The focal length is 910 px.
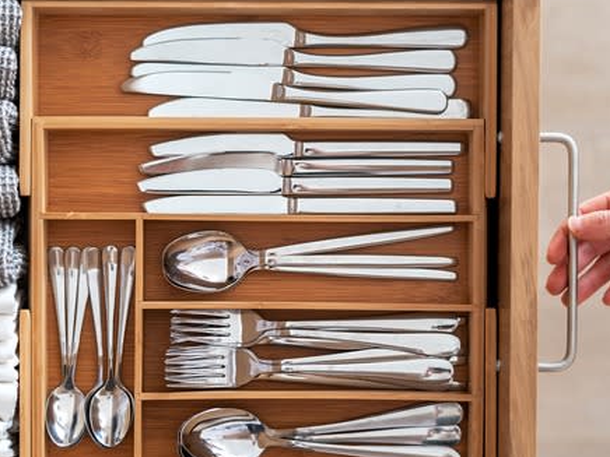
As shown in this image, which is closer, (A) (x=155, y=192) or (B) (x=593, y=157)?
(A) (x=155, y=192)

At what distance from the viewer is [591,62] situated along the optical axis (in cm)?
124

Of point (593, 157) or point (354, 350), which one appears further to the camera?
point (593, 157)

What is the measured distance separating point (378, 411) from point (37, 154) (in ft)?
1.35

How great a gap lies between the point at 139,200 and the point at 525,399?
41 centimetres

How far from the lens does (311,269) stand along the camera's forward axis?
0.90m

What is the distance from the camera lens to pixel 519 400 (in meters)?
0.81

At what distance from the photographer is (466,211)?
2.94 ft

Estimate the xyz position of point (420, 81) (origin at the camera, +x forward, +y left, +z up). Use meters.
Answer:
(0.90, -0.11, 0.14)

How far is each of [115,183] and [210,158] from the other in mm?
100

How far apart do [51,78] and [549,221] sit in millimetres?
686

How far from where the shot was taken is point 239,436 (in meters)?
0.88

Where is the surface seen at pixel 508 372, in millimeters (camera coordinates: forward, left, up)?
(823, -183, -130)

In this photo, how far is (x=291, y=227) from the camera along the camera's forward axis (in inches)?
35.8

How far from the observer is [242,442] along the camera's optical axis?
0.88 meters

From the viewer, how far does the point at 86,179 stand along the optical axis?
904 mm

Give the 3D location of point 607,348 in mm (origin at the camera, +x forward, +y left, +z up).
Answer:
(1247, -412, -164)

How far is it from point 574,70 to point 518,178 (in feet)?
1.63

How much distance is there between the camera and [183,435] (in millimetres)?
875

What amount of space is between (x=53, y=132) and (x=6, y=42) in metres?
0.09

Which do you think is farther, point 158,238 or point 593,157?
point 593,157
